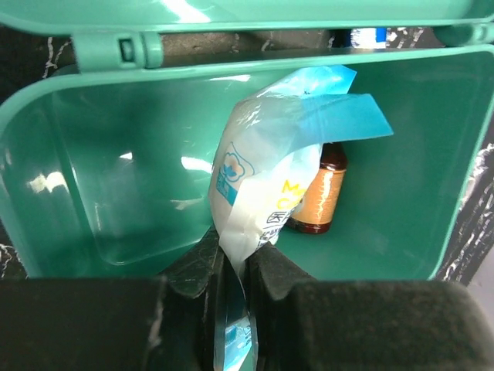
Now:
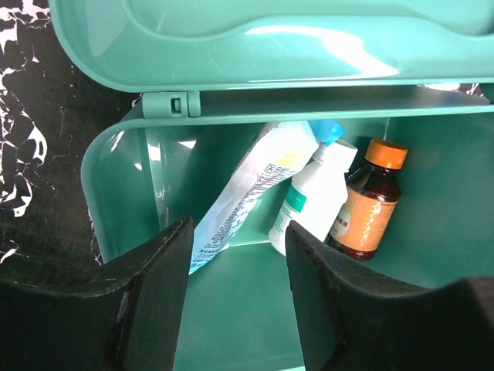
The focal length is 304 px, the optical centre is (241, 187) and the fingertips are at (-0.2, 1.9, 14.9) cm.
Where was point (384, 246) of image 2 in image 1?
[338, 216]
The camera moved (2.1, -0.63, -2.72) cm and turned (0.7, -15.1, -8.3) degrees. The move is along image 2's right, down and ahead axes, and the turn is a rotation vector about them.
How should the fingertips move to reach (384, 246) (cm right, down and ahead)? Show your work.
In image 1: (338, 216)
Lens distortion: small
Corrected for the turn = (338, 216) rotated by (-0.7, 15.1, 8.3) degrees = (430, 246)
Parallax in x = 430 - 384 = 46 px
Pixels from centre = 430 - 241 = 189 px
Depth = (focal length × move right - pixels from centre × move ahead) / parallax = (304 × 2.1 - 189 × (-2.72)) / 46 = (638.4 - (-514.08)) / 46 = 1152.48 / 46 = 25.1 cm
Right of the camera = (x - centre x) × depth / focal length = (384 - 241) × 25.1 / 304 = 11.8 cm
Down from the camera = (y - centre y) × depth / focal length = (246 - 187) × 25.1 / 304 = 4.9 cm
From the fingertips = (right, down, depth) - fingertips = (11.8, 4.9, 25.1) - (-0.2, 1.9, 14.9) = (12.0, 3.0, 10.2) cm
Between the fingers? no
